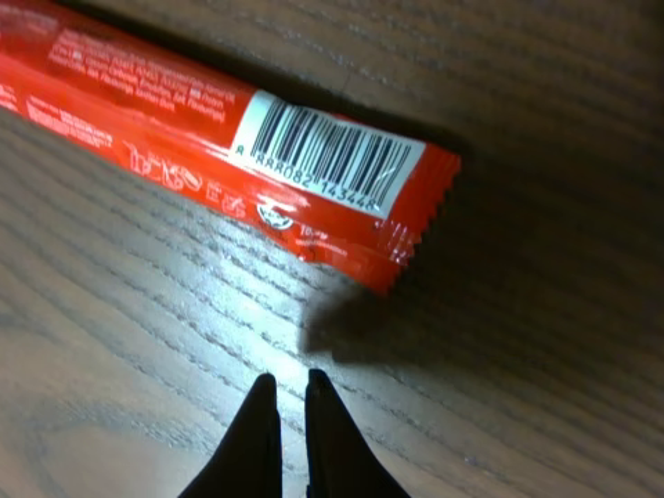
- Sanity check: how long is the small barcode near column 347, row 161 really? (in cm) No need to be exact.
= 3
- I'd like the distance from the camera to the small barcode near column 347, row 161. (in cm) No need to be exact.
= 8
